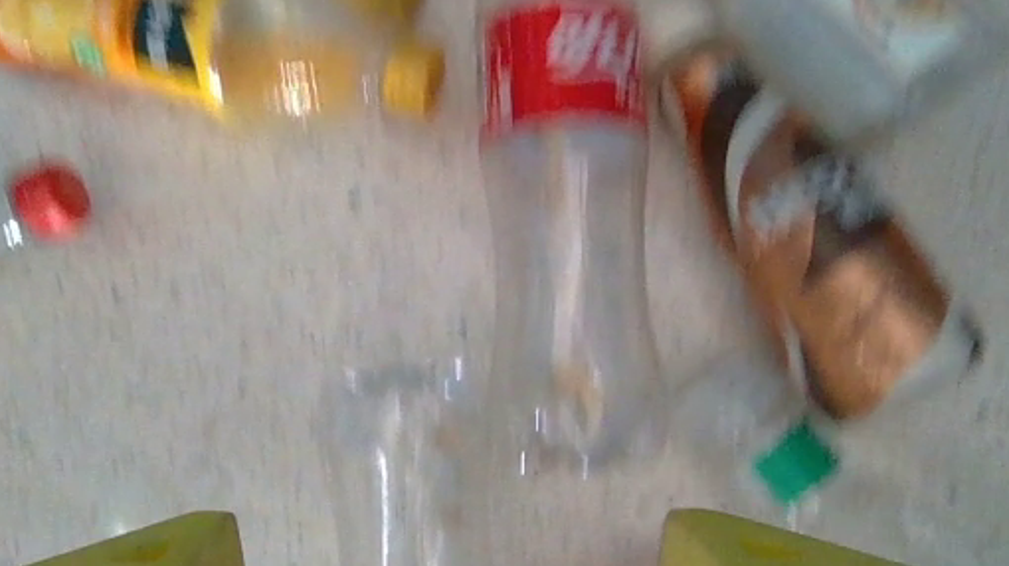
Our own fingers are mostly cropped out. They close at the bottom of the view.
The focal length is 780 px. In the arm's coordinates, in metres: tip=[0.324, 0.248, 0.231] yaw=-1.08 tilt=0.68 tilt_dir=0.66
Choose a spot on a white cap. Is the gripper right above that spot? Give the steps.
White cap: at (683, 20)
Spot straight below the gripper: (522, 465)
Error right in the image: about 0.068 m
Error up in the image: about 0.165 m
Image right, in the arm's axes = (cos(yaw), sin(yaw)) = (cos(-1.08), sin(-1.08)) = (0.471, -0.882)
Image up, in the arm's axes = (-sin(yaw), cos(yaw)) = (0.882, 0.471)
Move = error right * image right + error up * image up = 0.068 * (0.471, -0.882) + 0.165 * (0.882, 0.471) = (0.178, 0.018) m
Goal = tip + move = (0.324, 0.248) + (0.178, 0.018) = (0.502, 0.266) m
Distance to move = sqrt(0.178^2 + 0.018^2) = 0.179 m
Lined up (within 0.02 m)? 0.179 >= 0.02, so no
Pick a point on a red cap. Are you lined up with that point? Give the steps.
Red cap: at (50, 198)
Spot straight below the gripper: (522, 465)
Error right in the image: about -0.182 m
Error up in the image: about 0.104 m
Image right, in the arm's axes = (cos(yaw), sin(yaw)) = (cos(-1.08), sin(-1.08)) = (0.471, -0.882)
Image up, in the arm's axes = (-sin(yaw), cos(yaw)) = (0.882, 0.471)
Move = error right * image right + error up * image up = -0.182 * (0.471, -0.882) + 0.104 * (0.882, 0.471) = (0.006, 0.210) m
Goal = tip + move = (0.324, 0.248) + (0.006, 0.210) = (0.330, 0.458) m
Distance to move = sqrt(0.006^2 + 0.210^2) = 0.210 m
Lined up (within 0.02 m)? 0.210 >= 0.02, so no
